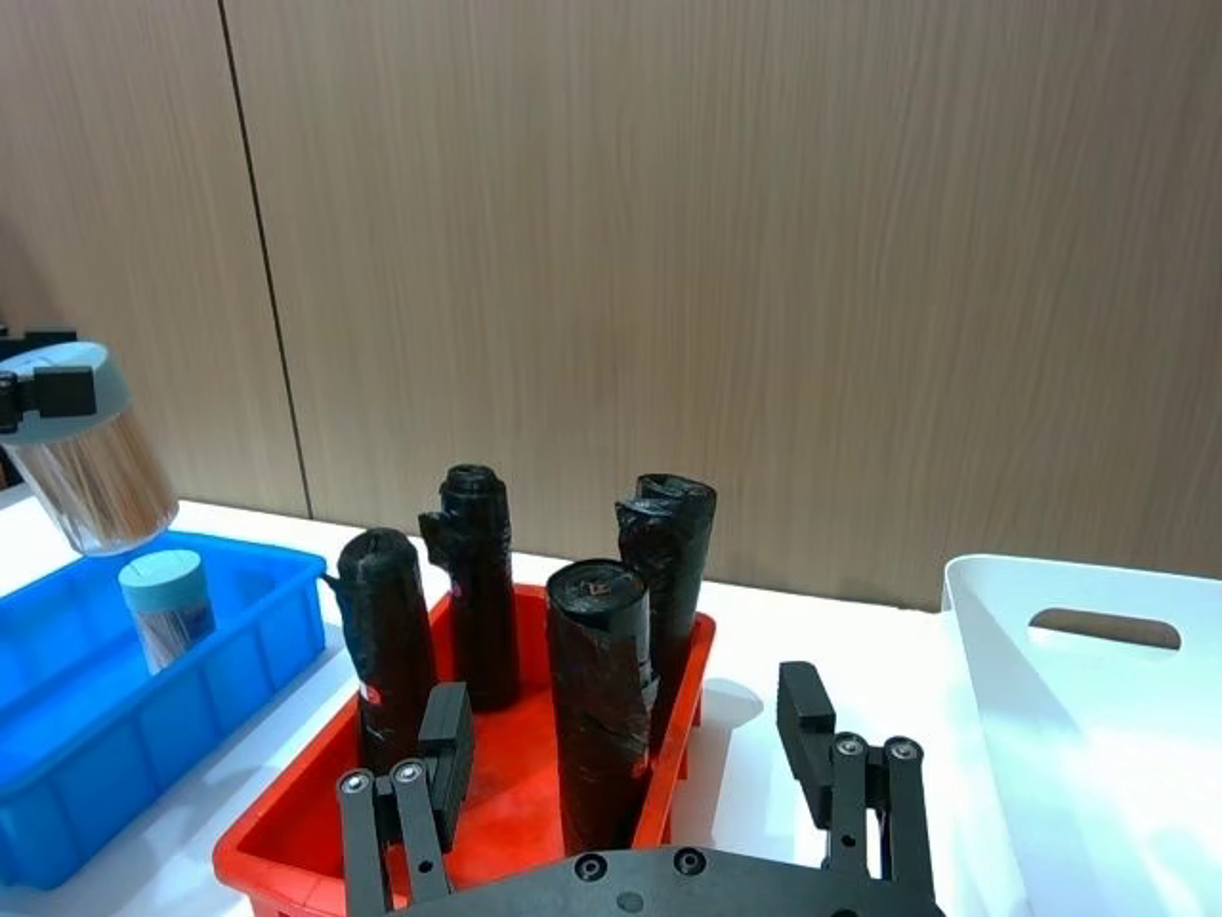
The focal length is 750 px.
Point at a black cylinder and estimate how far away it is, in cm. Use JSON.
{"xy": [468, 533], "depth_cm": 44.1}
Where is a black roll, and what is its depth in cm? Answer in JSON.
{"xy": [379, 597], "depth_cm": 34.9}
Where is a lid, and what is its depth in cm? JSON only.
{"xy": [163, 581], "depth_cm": 48.5}
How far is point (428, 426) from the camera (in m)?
0.680
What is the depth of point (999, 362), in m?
0.518
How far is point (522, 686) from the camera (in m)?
0.510
